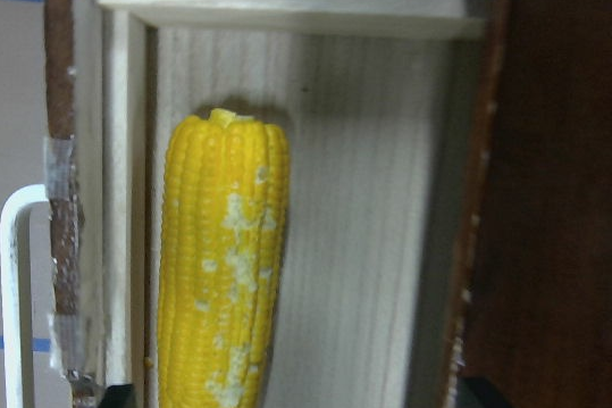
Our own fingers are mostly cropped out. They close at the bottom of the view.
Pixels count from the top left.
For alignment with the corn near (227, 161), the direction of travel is left.
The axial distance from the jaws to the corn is five centimetres.
